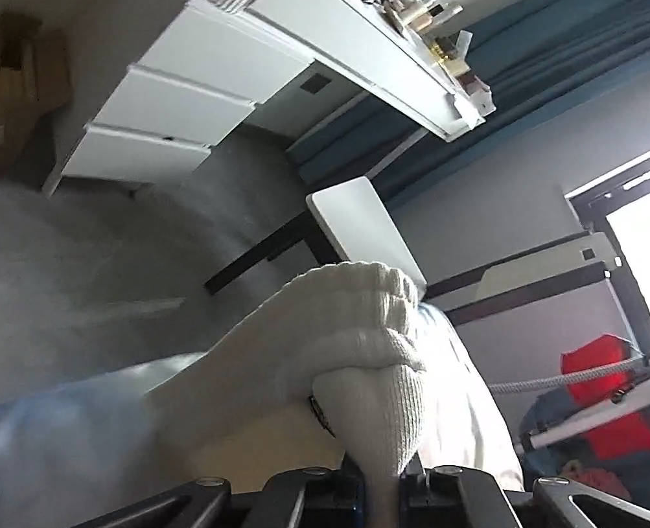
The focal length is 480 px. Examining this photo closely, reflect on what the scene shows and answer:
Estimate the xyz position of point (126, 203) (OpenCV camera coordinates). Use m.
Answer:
(-0.544, -0.177, 1.246)

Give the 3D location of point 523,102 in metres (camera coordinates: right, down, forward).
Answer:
(0.740, -0.645, 1.696)

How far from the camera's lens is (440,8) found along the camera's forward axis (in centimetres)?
143.9

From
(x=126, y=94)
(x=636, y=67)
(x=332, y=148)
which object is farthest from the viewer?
(x=332, y=148)

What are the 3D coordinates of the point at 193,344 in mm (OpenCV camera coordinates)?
(-339, 199, 1200)

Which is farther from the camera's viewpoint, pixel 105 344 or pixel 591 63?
pixel 591 63

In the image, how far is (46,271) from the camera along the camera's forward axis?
3.146ft

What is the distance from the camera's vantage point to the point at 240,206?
1.640m

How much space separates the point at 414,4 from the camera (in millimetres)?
1325

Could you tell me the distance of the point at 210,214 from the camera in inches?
59.13

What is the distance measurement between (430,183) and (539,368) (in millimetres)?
840

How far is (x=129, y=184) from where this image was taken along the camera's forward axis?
1273mm

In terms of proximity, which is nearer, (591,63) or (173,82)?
(173,82)

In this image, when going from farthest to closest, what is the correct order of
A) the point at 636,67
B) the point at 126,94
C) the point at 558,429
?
the point at 636,67 > the point at 558,429 > the point at 126,94

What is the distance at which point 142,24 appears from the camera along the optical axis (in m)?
0.805

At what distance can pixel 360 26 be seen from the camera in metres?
0.980

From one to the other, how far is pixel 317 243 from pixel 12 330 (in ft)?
2.371

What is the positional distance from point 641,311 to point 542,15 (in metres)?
1.238

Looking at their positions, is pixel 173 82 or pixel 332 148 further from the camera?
pixel 332 148

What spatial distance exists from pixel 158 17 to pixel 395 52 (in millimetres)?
596

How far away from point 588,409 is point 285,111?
4.933 feet

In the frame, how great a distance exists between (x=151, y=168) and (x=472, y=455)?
0.966 m

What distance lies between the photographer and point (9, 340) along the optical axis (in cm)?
81.4
